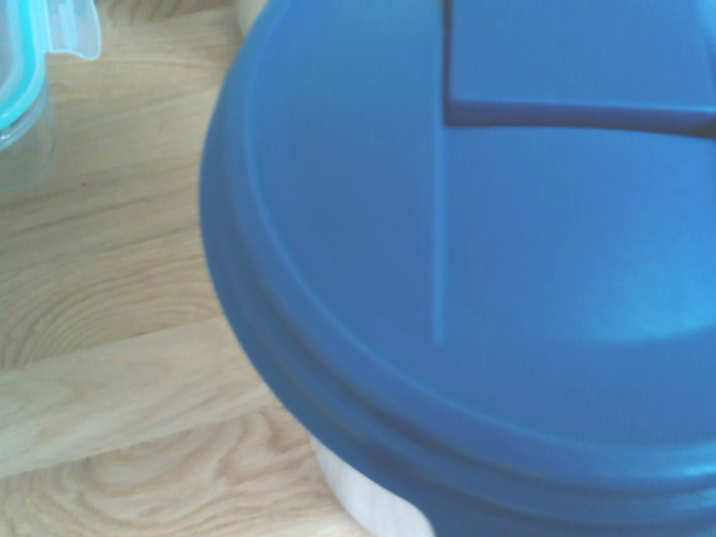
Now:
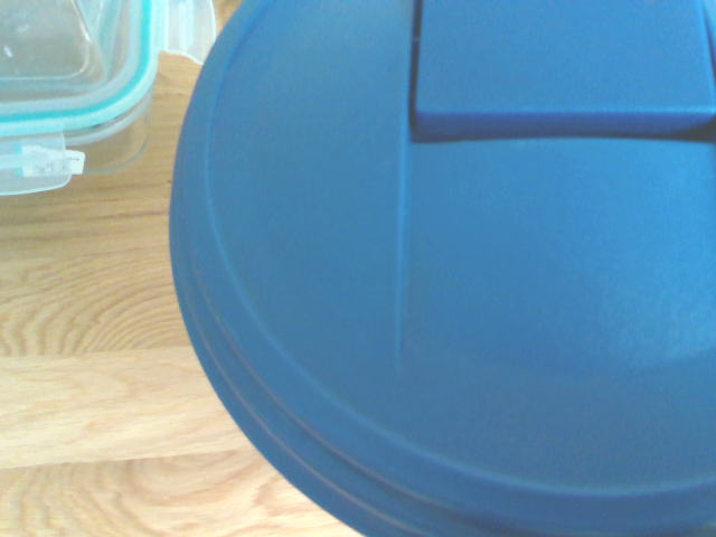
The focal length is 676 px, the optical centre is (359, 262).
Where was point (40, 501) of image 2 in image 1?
[4, 513]
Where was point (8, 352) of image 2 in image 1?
out of view
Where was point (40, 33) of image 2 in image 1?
out of view
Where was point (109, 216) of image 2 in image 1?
[28, 228]
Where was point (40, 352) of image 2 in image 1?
out of view
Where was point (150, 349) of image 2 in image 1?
[90, 349]
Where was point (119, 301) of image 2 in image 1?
[51, 308]
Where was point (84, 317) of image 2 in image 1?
[19, 329]
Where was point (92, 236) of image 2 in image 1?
[15, 251]
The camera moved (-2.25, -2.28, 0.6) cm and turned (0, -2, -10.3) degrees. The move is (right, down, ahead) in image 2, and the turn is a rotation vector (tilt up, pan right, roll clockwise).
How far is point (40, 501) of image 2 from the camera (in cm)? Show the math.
In image 1: (4, 513)
Lens distortion: small
Without the rotation = (4, 513) rotated by (0, 2, 10.3) degrees = (-5, 444)
Shift in y = 444 − 501 = -57 px
Pixels from centre = 444 − 262 = 182 px
Depth = (focal length × move down − pixels from centre × move ahead) ÷ shift = (676 × (-2.28) − 182 × 0.6) ÷ (-57) = (-1541.28 − 109.2) ÷ (-57) = -1650.48 ÷ (-57) = 29.0 cm
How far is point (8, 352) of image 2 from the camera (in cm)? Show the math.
In image 1: out of view, so can't triangulate
Estimated depth ≈ 32.0 cm
